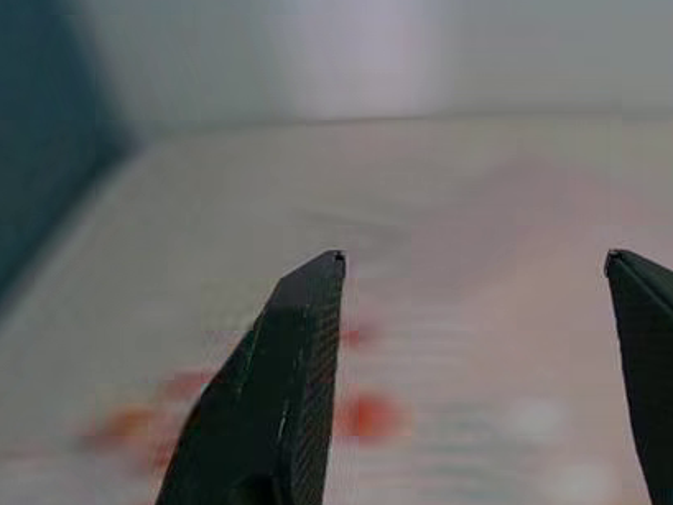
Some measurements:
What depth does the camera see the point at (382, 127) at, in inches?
36.4 in
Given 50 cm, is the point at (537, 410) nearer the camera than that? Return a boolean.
true
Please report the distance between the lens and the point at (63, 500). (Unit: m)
0.366 m
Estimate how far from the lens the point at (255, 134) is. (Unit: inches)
37.7 in
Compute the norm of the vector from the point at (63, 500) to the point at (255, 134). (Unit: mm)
660 mm
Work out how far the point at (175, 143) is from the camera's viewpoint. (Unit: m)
0.970 m
